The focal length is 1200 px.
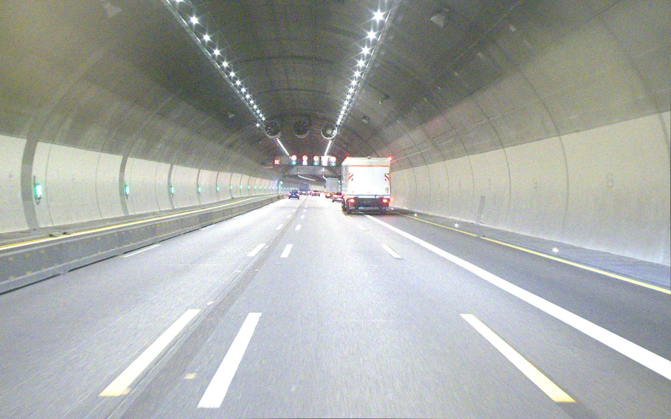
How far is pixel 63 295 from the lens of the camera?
16582 mm

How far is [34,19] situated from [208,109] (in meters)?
41.9

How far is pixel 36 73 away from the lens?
35086mm

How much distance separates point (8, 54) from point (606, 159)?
15.7 m

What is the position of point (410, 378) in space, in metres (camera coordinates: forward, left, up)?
(9.64, -0.62, -1.39)

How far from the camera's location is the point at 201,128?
257 ft

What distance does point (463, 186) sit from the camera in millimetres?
61219

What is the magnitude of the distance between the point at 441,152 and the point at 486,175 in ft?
54.6

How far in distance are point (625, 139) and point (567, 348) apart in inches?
666

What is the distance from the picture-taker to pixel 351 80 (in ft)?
228

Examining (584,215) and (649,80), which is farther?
(584,215)

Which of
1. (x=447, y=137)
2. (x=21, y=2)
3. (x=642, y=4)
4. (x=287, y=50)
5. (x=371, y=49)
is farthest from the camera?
(x=447, y=137)

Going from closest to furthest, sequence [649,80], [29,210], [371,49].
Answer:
1. [649,80]
2. [29,210]
3. [371,49]

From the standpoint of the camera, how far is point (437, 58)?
44.4m

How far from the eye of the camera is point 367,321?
13493 millimetres

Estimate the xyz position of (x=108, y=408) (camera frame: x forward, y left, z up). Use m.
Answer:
(8.17, 1.53, -1.38)

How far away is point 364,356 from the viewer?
10831 millimetres

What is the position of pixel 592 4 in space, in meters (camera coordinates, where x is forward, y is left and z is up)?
(23.90, -5.17, 3.99)

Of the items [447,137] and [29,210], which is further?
[447,137]

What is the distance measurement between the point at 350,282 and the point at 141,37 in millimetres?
24160

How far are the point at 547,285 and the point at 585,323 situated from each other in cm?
528

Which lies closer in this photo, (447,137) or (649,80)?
(649,80)

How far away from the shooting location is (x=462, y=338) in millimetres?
12155
